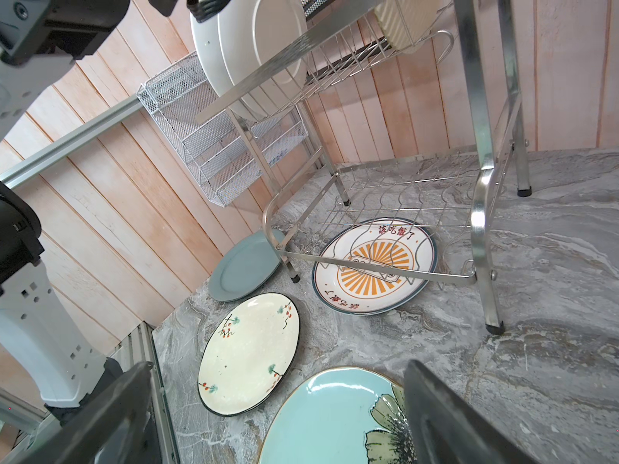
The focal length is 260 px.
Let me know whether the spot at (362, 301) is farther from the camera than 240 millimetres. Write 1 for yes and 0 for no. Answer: 1
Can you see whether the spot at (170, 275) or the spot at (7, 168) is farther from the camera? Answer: spot at (170, 275)
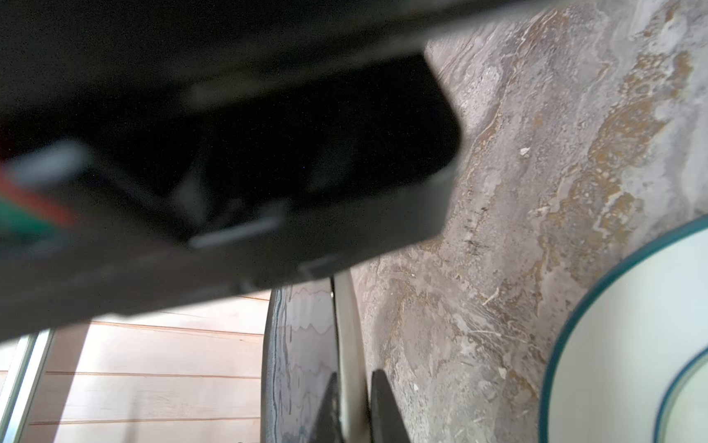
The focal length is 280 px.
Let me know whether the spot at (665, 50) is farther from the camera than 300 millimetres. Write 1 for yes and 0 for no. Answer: 0
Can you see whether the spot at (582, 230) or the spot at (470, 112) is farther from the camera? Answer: spot at (470, 112)
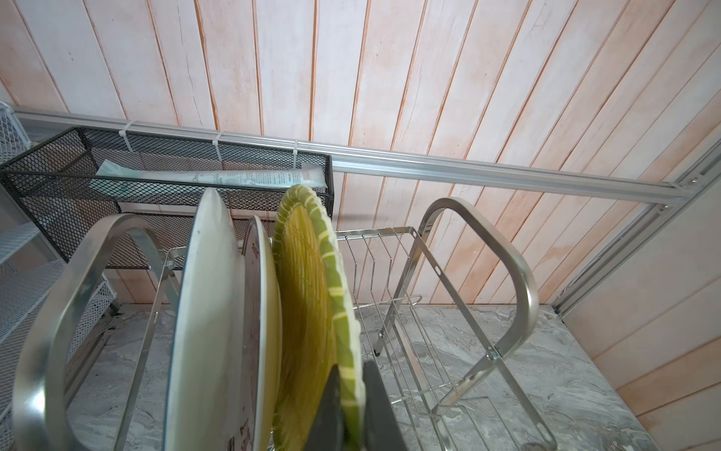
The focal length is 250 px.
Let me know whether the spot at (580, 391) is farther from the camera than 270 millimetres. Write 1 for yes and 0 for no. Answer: 1
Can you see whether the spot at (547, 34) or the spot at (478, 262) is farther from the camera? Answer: spot at (478, 262)
